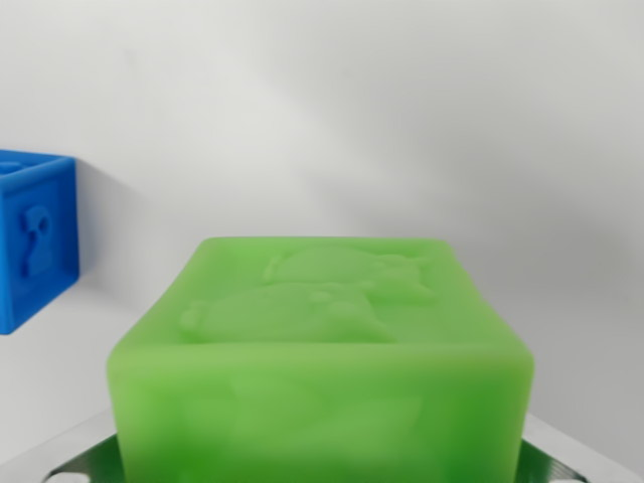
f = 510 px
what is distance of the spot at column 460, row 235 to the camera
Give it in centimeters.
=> 21.5 cm
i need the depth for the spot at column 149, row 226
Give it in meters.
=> 0.213 m
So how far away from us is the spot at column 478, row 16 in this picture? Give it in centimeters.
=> 19.1 cm
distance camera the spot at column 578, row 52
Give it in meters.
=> 0.195 m
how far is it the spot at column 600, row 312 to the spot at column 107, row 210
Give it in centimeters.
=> 21.6 cm
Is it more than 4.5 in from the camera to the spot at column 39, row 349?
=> yes
